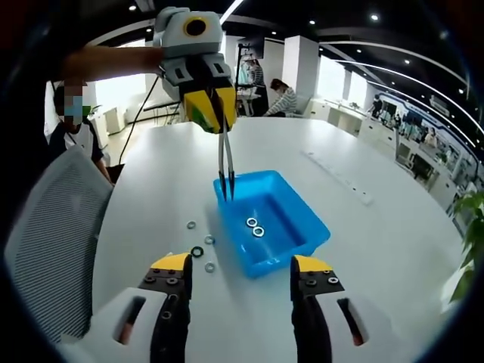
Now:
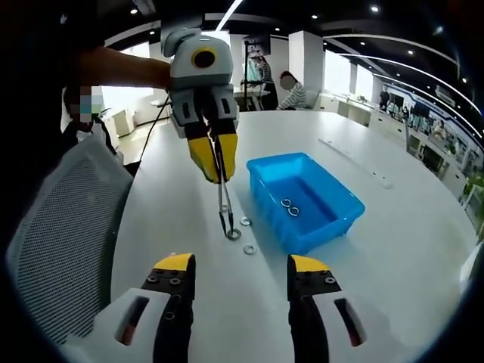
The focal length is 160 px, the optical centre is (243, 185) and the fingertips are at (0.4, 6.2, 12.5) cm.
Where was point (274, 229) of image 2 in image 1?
[235, 249]
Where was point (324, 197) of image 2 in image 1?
[293, 217]
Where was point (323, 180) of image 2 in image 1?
[292, 201]
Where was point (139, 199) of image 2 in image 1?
[119, 205]
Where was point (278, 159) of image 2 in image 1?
[248, 178]
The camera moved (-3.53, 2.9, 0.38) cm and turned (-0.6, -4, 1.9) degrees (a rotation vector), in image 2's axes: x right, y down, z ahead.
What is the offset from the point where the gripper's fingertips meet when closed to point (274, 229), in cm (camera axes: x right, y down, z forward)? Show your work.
Match in image 1: (235, 249)
Lens distortion: small
With the camera's turn undone = (235, 249) rotated by (0.6, 4, -1.9) degrees = (248, 247)
Disparity in x = 248 - 274 = -26 px
Pixels from centre = 248 - 243 = 5 px
Depth = (focal length * move right - pixels from centre * move ahead) / disparity = (160 * (-3.53) - 5 * 0.38) / (-26) = (-564.8 - 1.9) / (-26) = -566.7 / (-26) = 21.8 cm
Right of the camera: about 4.4 cm
Down from the camera: about 6.3 cm
Offset = (right, down, depth) - fingertips = (4.4, 6.3, 21.8) - (0.4, 6.2, 12.5) = (4.0, 0.1, 9.3) cm
Between the fingers? no
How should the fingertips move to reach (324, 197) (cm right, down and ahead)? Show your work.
Match in image 1: (293, 217)
Lens distortion: too large to triangulate
Estimated depth: about 24.7 cm
Right of the camera: about 13.9 cm
Down from the camera: about 2.0 cm
Offset = (right, down, depth) - fingertips = (13.9, 2.0, 24.7) - (0.4, 6.2, 12.5) = (13.5, -4.2, 12.2) cm
Between the fingers? no
